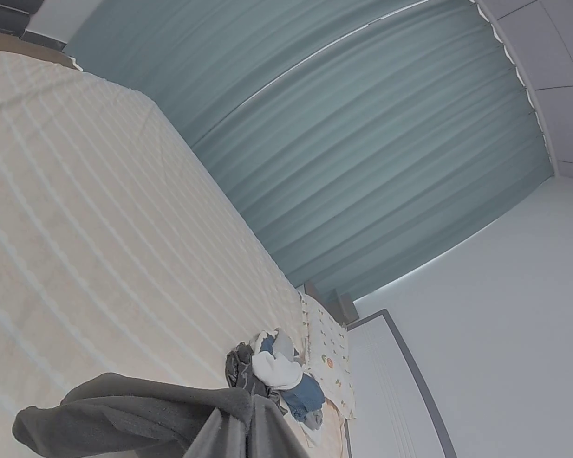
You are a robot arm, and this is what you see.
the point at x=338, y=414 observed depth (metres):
0.97
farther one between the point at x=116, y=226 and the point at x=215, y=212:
point at x=215, y=212
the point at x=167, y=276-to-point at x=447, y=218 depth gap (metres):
1.20
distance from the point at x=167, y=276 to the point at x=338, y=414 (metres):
1.07
